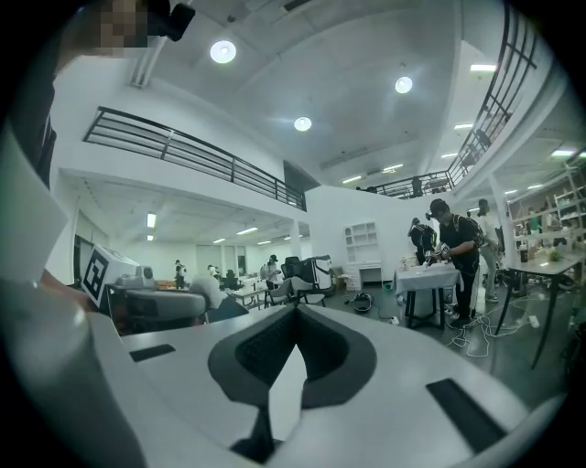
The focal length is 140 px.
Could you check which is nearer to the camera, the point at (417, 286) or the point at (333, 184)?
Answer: The point at (417, 286)
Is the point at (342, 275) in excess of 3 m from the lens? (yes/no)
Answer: Yes
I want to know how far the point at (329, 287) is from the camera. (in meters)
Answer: About 4.38 m
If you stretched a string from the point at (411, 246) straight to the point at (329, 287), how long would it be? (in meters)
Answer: About 3.32 m
